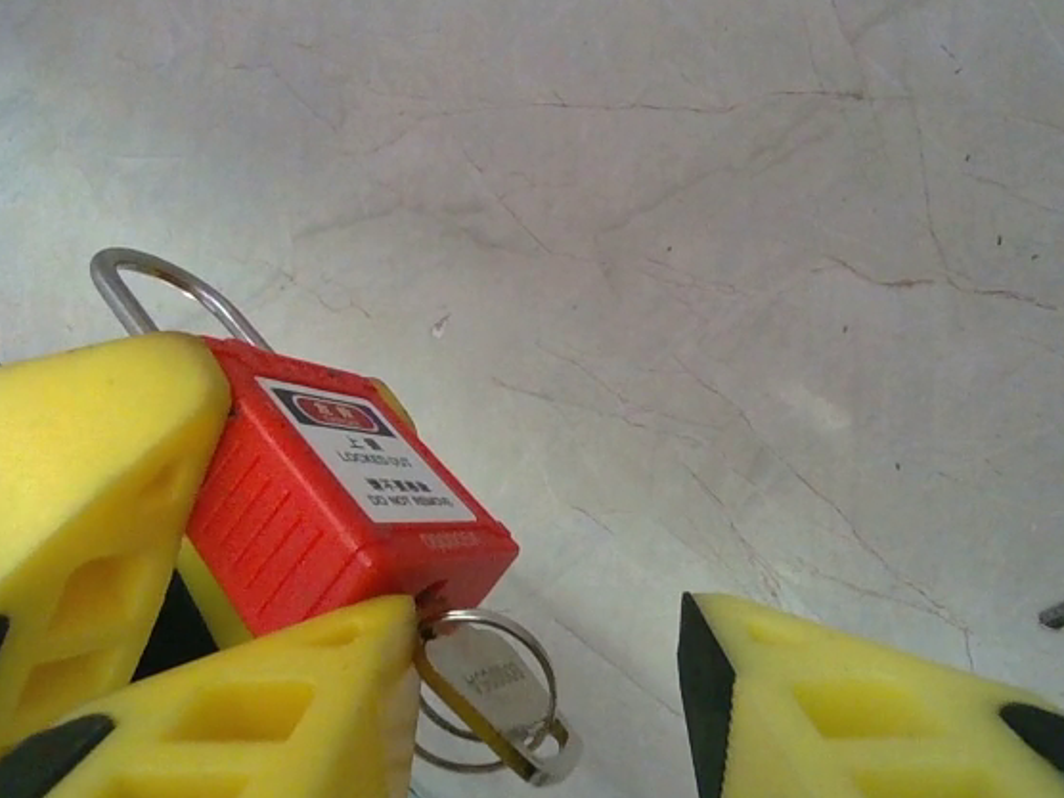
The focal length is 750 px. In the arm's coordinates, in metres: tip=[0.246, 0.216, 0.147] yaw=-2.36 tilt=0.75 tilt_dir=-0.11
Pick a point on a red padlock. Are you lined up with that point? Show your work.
Red padlock: pixel (326, 509)
Where the gripper would land if it went straight down: (800, 513)
Offset right in the picture ≈ -0.020 m
Offset up in the picture ≈ 0.015 m
Picture right, in the arm's axes = (cos(yaw), sin(yaw)) = (cos(-2.36), sin(-2.36)) = (-0.710, -0.704)
Picture up, in the arm's axes = (-sin(yaw), cos(yaw)) = (0.704, -0.710)
Move = offset right × picture right + offset up × picture up = -0.020 × (-0.710, -0.704) + 0.015 × (0.704, -0.710) = (0.025, 0.003) m
New position = tip + move = (0.246, 0.216) + (0.025, 0.003) = (0.271, 0.219) m
Length of the move = √(0.025² + 0.003²) = 0.025 m
Lined up (within 0.02 m)? 0.025 ≥ 0.02, so no
